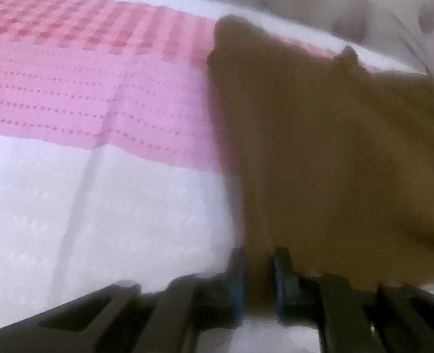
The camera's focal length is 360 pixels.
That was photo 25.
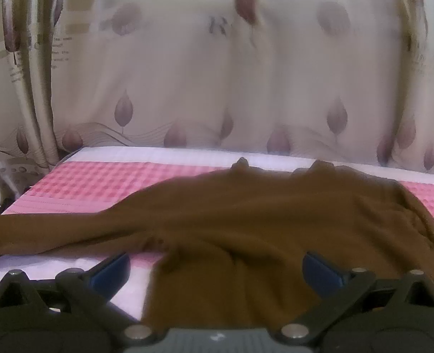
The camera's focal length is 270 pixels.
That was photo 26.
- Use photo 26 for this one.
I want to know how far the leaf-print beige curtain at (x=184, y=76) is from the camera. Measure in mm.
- It's roughly 577 mm from the lens.
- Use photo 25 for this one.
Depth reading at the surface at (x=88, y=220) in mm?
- Somewhere near 170 mm.
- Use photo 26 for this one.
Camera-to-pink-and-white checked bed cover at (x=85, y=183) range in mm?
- 493 mm, roughly.
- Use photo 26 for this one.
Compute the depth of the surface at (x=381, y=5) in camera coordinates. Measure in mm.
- Depth: 432 mm.
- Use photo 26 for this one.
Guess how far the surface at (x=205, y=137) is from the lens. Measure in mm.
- Its depth is about 636 mm.
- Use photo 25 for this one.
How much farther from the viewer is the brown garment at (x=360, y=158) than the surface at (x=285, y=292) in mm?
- About 110 mm further away.
